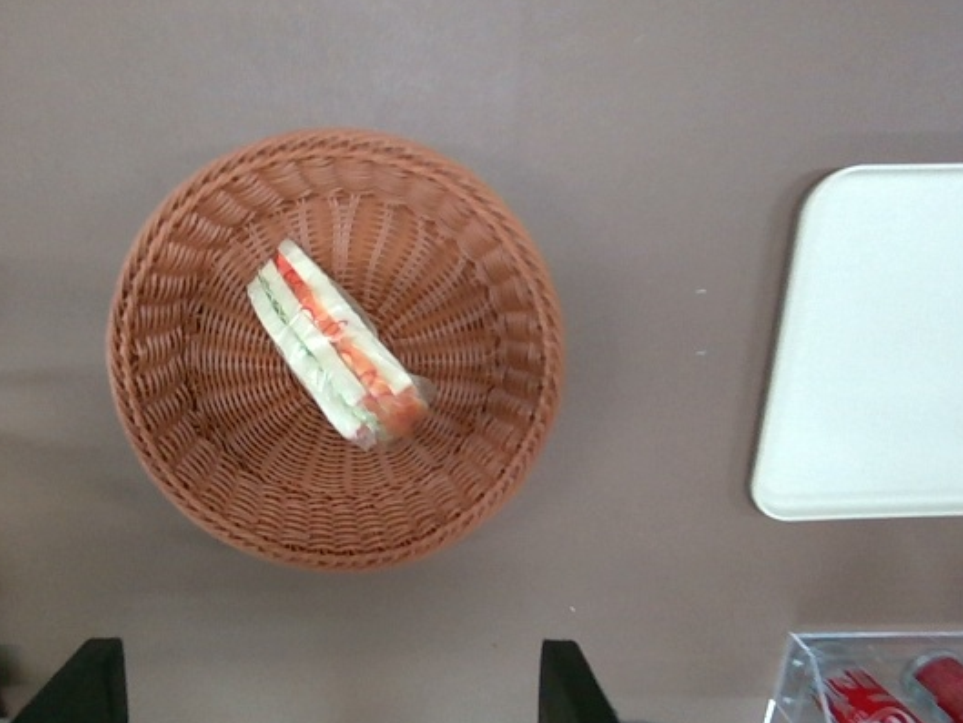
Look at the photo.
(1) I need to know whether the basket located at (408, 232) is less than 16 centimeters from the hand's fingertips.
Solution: no
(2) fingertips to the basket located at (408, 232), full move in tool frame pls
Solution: 2.6 centimeters to the right, 12.7 centimeters up, 32.9 centimeters forward
